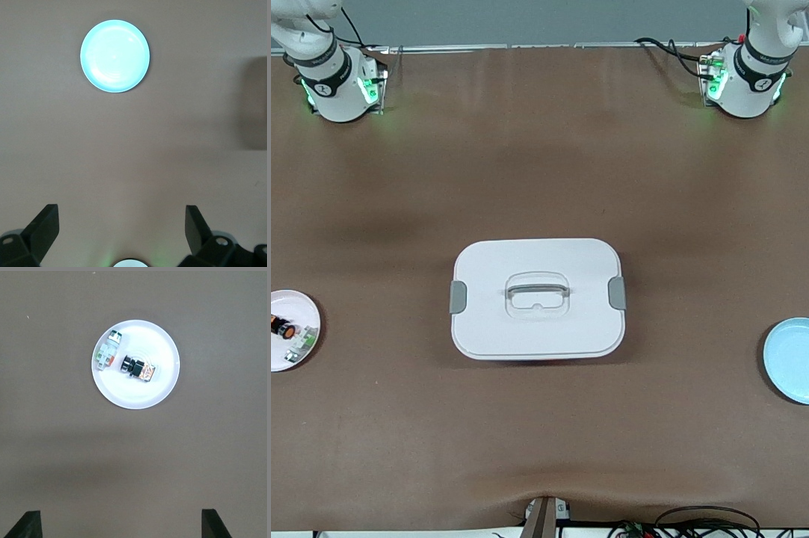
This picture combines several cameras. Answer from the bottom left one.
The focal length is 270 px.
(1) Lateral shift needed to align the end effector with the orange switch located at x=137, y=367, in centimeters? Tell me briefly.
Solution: Maybe 1.2 centimeters to the right.
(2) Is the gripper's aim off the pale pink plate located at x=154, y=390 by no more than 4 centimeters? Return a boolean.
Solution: False
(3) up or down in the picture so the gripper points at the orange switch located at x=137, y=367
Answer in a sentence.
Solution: Nudge it up.
